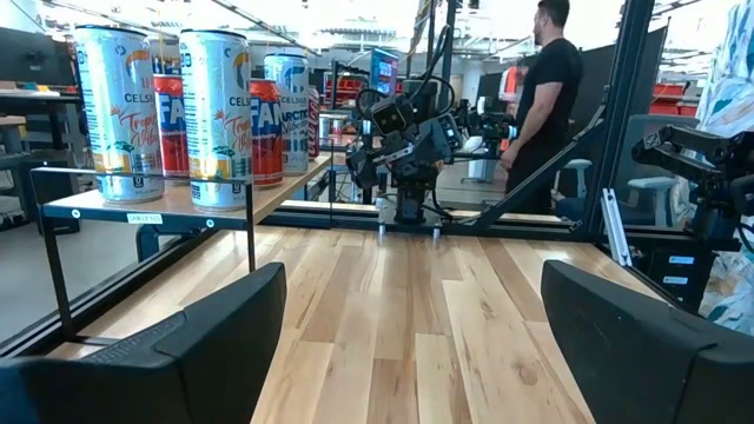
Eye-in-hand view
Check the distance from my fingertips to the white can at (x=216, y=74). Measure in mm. about 297 mm
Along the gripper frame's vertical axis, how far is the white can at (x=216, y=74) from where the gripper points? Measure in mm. up: 58 mm
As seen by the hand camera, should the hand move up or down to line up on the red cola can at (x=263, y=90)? up
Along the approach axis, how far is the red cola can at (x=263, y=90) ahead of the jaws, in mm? about 344 mm
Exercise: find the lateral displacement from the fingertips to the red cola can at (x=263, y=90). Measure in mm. left: 139 mm
